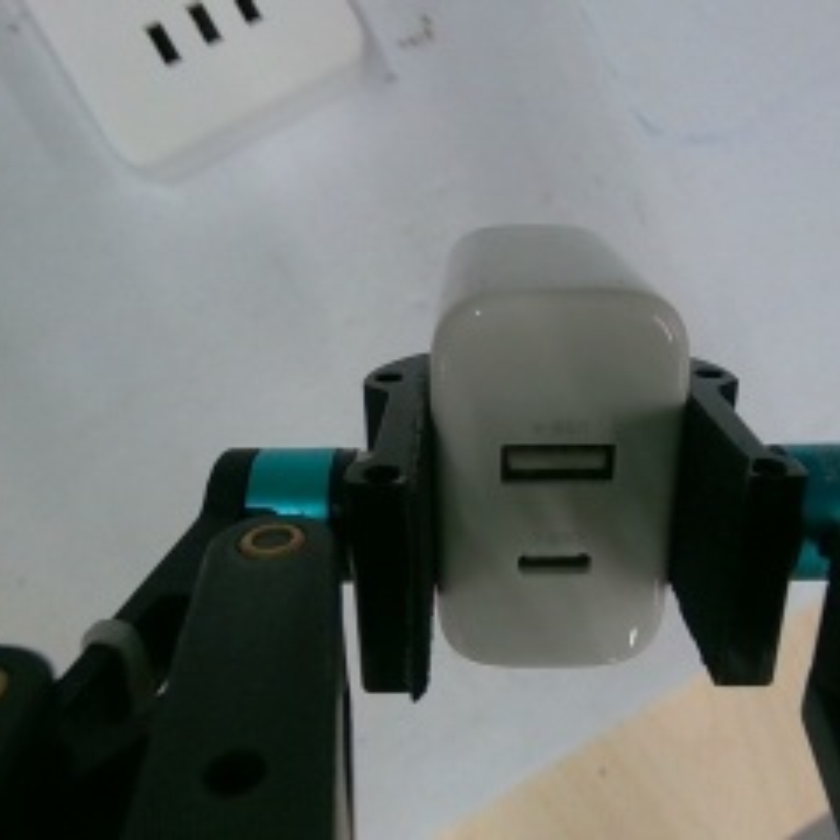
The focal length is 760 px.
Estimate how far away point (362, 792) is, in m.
0.31
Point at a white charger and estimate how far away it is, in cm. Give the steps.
Pixel: (558, 386)
Edge pixels: (439, 444), (677, 444)
Span in the image = 677 − 439 = 238 px
Actual span ≈ 3.0 cm
Depth = focal length × actual span / span in the image = 760 × 3.0 / 238 = 9.6 cm
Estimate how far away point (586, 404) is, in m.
0.10
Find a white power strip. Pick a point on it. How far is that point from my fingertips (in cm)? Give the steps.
Where the fingertips would meet: pixel (528, 463), depth ≈ 11.2 cm
White power strip: pixel (187, 68), depth ≈ 23.4 cm
Forward = object depth − fingertip depth = 23.4 − 11.2 = 12.2 cm
Right of the fingertips ≈ -9.6 cm
Down from the fingertips ≈ -11.5 cm
Straight-line distance = √(forward² + right² + down²) = √(12.2² + (-9.6)² + (-11.5)²) = 19.3 cm
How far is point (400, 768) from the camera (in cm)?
30.8
